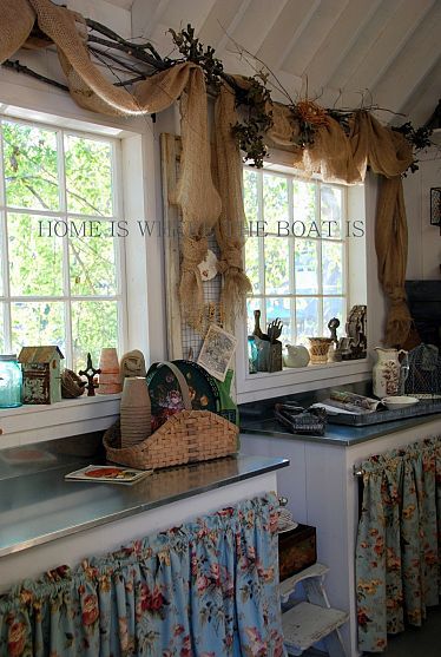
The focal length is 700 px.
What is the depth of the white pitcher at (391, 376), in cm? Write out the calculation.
Edge pixels: (390, 347), (387, 397)
Physical span ≈ 25.7 cm
Span in pixels = √((390 − 387)² + (397 − 347)²) = 50 px
Distance from the camera = focal length × physical span ÷ span in pixels = 700 × 25.7 ÷ 50 = 359.8 cm
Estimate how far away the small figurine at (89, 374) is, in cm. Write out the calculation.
Edge pixels: (88, 352), (92, 396)
Physical span ≈ 16.8 cm
Span in pixels = √((92 − 88)² + (396 − 352)²) = 44 px
Distance from the camera = focal length × physical span ÷ span in pixels = 700 × 16.8 ÷ 44 = 267.3 cm
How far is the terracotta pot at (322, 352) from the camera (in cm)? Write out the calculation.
Edge pixels: (320, 337), (320, 364)
Physical span ≈ 14.4 cm
Span in pixels = 364 − 337 = 27 px
Distance from the camera = focal length × physical span ÷ span in pixels = 700 × 14.4 ÷ 27 = 373.3 cm
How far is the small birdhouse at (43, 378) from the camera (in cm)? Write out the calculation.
Edge pixels: (41, 346), (41, 404)
Physical span ≈ 20.2 cm
Span in pixels = 404 − 346 = 58 px
Distance from the camera = focal length × physical span ÷ span in pixels = 700 × 20.2 ÷ 58 = 243.8 cm
